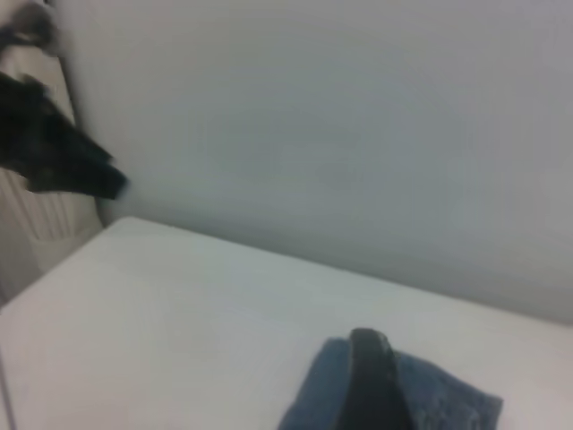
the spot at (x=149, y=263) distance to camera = 109.3 cm
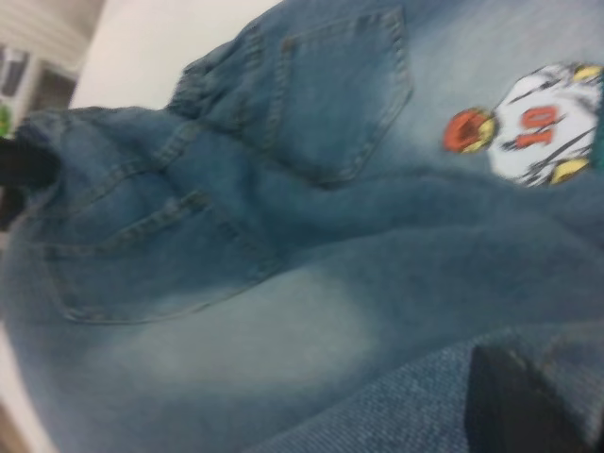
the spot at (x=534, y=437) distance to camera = 8.9 cm
